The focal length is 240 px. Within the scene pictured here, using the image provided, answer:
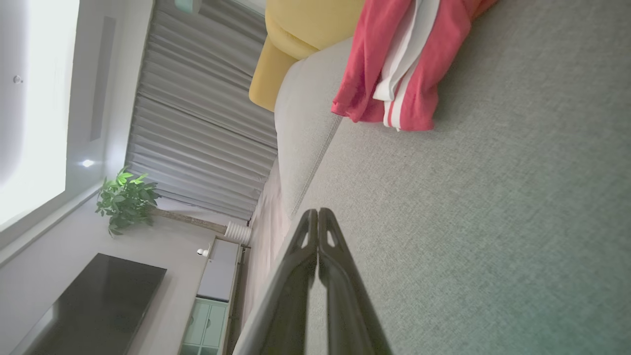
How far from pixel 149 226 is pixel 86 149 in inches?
52.70

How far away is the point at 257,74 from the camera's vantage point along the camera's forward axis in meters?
2.52

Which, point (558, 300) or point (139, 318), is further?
point (139, 318)

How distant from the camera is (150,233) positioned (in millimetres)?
3045

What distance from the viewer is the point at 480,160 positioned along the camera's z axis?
0.487 feet

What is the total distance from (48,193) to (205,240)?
1857 millimetres

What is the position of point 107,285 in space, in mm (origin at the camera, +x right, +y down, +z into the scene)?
(-1982, 841, 2237)

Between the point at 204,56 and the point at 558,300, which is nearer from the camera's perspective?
the point at 558,300

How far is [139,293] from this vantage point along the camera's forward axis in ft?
7.58

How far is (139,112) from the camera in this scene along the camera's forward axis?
3.30 meters

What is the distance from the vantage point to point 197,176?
385.7 centimetres

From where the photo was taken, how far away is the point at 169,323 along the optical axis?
2.24 meters

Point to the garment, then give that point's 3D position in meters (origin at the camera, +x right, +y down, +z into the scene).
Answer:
(394, 64), at (0.061, -0.103, 0.188)

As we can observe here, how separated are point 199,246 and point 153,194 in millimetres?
889

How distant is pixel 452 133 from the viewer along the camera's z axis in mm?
172

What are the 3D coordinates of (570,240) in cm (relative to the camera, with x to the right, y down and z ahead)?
(11.2, 1.9, 10.2)

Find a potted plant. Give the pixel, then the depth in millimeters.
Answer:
(125, 199), 2902 millimeters

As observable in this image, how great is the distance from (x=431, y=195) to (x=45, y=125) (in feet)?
12.45

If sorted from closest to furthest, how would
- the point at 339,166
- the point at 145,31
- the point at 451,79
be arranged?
the point at 451,79 → the point at 339,166 → the point at 145,31
